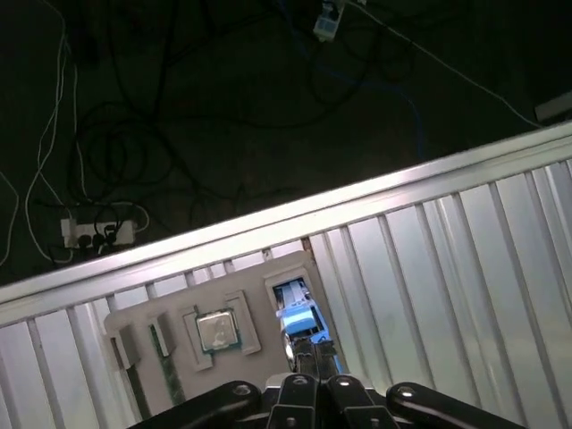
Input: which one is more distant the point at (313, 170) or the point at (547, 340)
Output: the point at (313, 170)
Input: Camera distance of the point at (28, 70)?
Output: 113.4 cm
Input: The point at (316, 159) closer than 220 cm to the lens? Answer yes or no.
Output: yes
